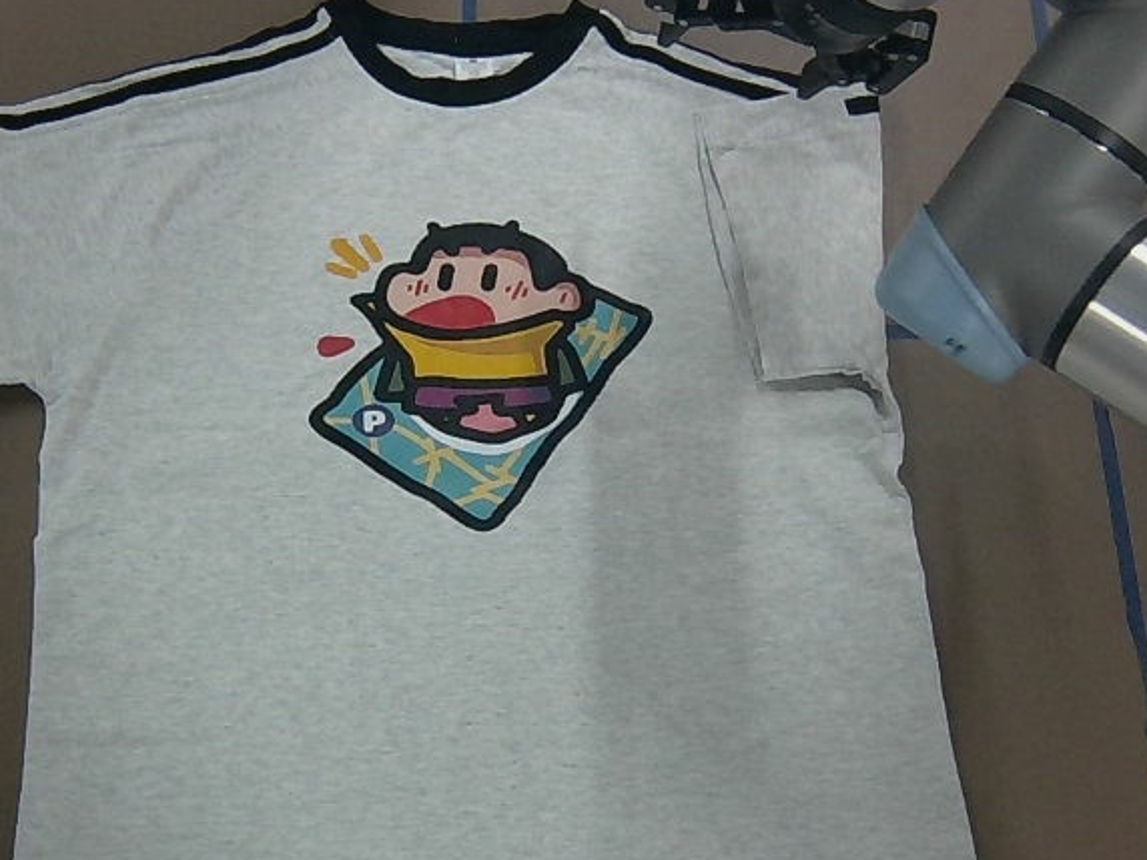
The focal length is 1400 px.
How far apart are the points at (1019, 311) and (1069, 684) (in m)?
0.316
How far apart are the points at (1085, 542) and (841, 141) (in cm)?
30.7
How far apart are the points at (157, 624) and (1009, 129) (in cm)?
53.1
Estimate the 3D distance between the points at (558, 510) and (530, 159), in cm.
25.2
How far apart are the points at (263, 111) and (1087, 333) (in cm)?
58.4
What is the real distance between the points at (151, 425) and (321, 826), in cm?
26.9
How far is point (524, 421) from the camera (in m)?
0.866
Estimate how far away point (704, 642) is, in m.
0.822
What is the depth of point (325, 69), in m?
0.967
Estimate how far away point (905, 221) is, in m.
0.932
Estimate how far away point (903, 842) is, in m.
0.786
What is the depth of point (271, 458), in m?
0.863
